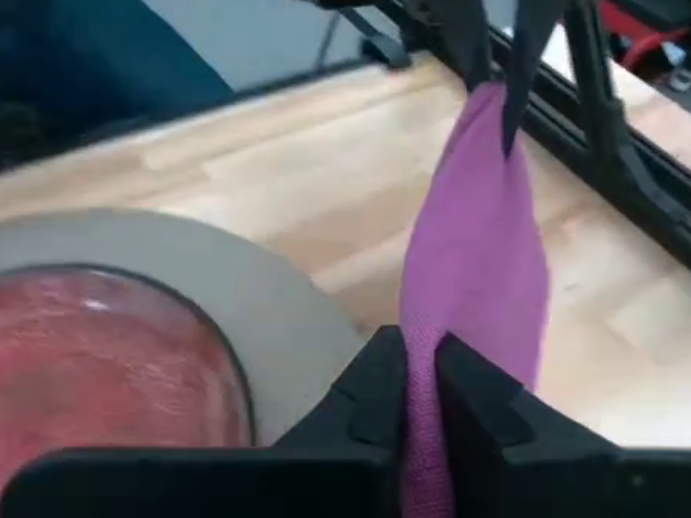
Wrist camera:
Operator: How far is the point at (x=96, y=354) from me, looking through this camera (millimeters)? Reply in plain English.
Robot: Its depth is about 265 mm.
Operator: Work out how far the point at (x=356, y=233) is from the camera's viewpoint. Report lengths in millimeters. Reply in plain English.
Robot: It's 355 mm away.
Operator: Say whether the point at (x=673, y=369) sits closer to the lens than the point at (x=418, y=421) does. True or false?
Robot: False.
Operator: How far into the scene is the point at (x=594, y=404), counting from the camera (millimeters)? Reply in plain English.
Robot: Estimated at 298 mm.
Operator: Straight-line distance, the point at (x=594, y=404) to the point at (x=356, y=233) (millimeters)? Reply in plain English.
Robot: Close to 190 mm.
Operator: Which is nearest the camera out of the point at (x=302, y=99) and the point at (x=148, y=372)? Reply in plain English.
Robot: The point at (x=148, y=372) sits closer.
